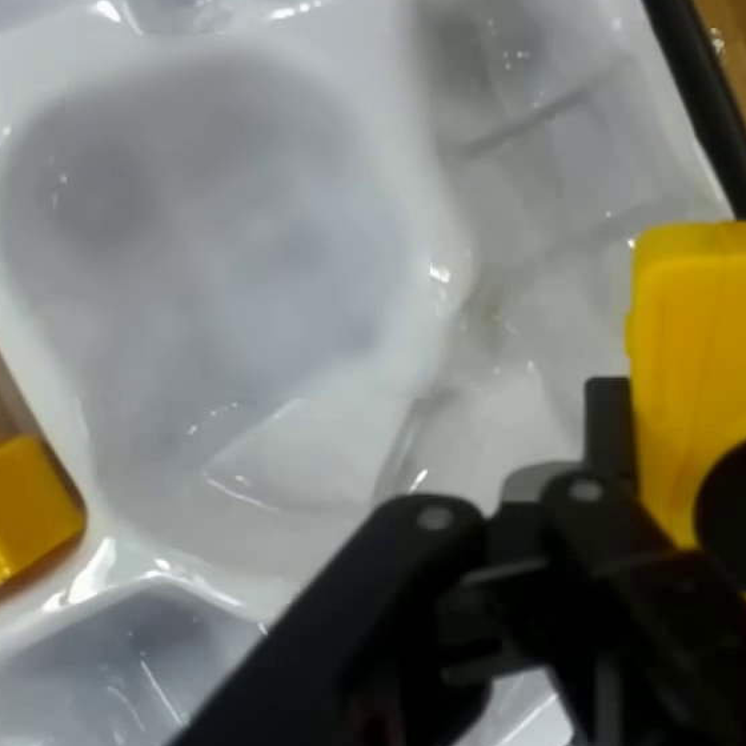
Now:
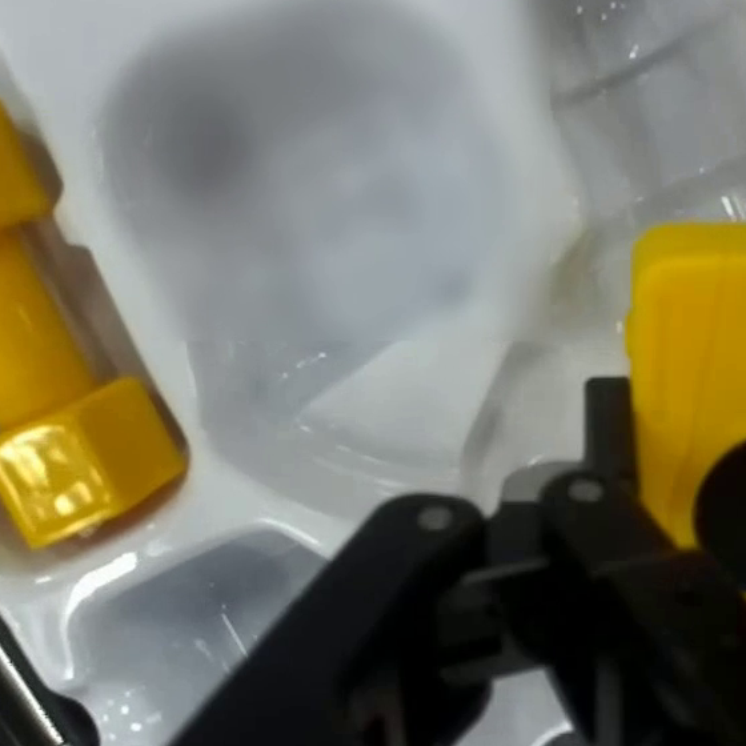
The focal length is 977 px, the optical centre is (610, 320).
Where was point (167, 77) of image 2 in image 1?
[59, 141]
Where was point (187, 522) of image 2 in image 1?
[86, 580]
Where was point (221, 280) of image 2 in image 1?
[126, 334]
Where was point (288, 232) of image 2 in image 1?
[197, 283]
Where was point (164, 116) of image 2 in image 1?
[59, 177]
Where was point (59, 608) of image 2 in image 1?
out of view
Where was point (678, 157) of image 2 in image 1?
[588, 201]
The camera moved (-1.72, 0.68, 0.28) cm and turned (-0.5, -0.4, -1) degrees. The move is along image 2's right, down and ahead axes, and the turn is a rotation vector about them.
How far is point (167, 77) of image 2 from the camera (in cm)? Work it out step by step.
In image 1: (59, 141)
Lens distortion: small
With the camera's turn undone = (59, 141) rotated by (0.5, 0.4, 1) degrees = (70, 123)
Shift in x = 70 − 167 = -97 px
Pixels from centre = 70 − 610 = -540 px
Depth = (focal length × move right − pixels from centre × move ahead) ÷ shift = (977 × (-1.72) − (-540) × 0.28) ÷ (-97) = (-1680.44 − (-151.2)) ÷ (-97) = -1529.24 ÷ (-97) = 15.8 cm
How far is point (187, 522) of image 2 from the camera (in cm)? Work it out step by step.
In image 1: (86, 580)
Lens distortion: small
With the camera's turn undone = (86, 580) rotated by (0.5, 0.4, 1) degrees = (92, 561)
Shift in x = 92 − 187 = -95 px
Pixels from centre = 92 − 610 = -518 px
Depth = (focal length × move right − pixels from centre × move ahead) ÷ shift = (977 × (-1.72) − (-518) × 0.28) ÷ (-95) = (-1680.44 − (-145.04)) ÷ (-95) = -1535.4 ÷ (-95) = 16.2 cm
